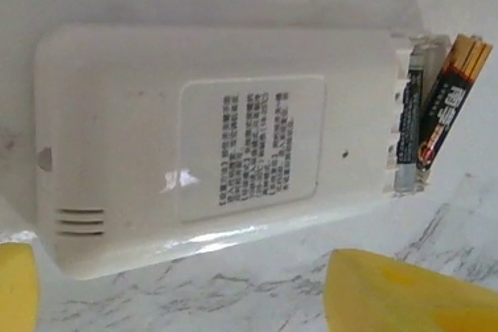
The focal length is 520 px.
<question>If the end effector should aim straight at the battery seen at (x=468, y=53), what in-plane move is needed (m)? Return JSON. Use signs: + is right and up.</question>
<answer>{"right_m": 0.084, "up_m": 0.013}</answer>
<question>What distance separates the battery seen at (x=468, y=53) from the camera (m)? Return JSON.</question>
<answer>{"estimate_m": 0.152}</answer>
